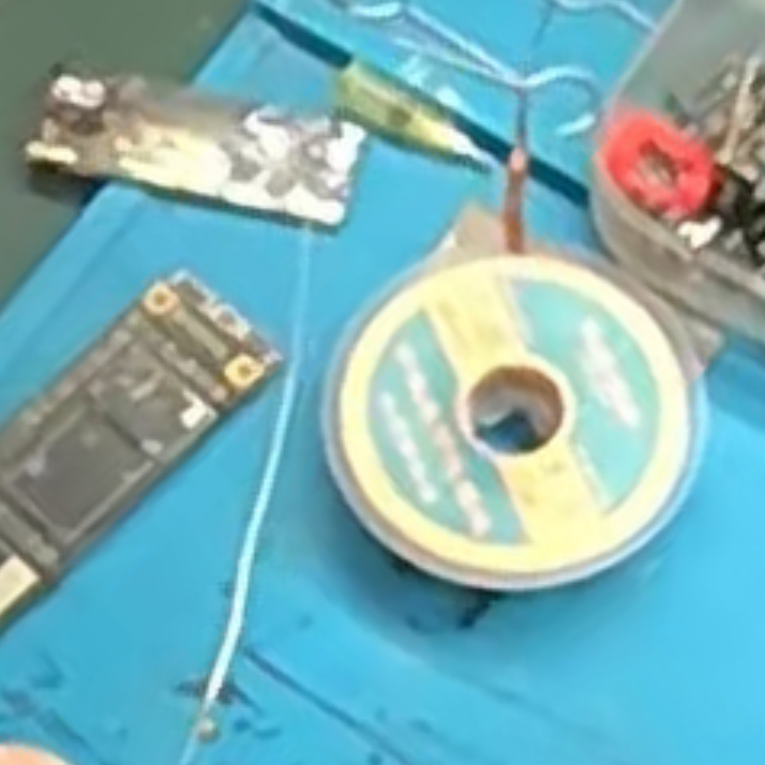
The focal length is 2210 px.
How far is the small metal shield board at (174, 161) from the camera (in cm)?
29.4
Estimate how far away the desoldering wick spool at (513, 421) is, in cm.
27.5
